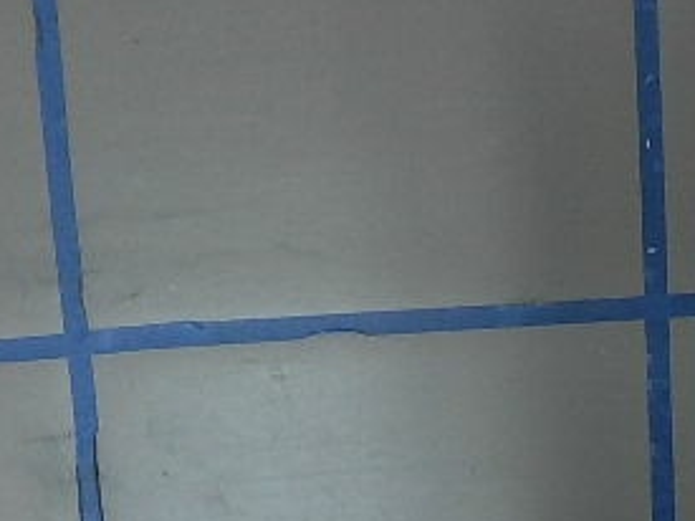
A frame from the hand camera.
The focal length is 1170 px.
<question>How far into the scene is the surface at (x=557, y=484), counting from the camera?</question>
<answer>48.2 cm</answer>
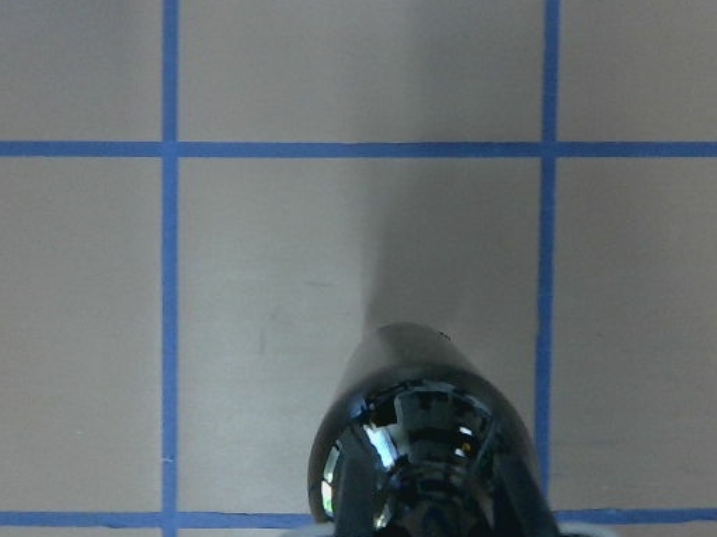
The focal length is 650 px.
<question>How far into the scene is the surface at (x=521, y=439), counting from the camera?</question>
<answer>19.7 cm</answer>
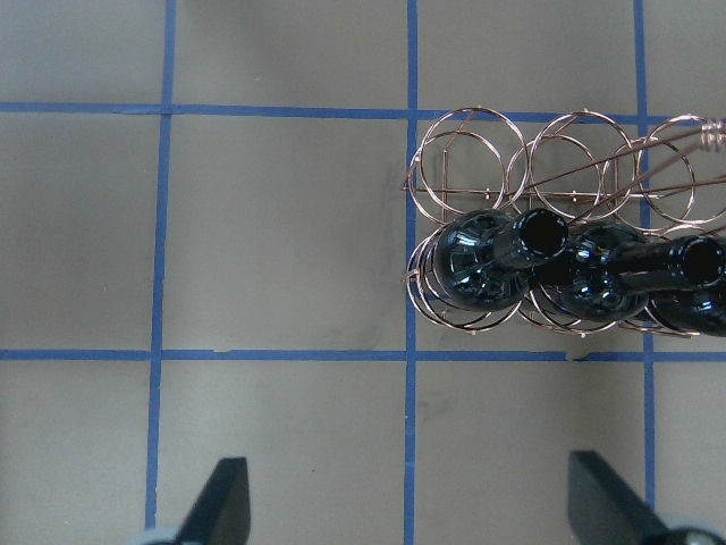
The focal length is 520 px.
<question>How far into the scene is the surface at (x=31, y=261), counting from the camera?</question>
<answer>50.0 cm</answer>
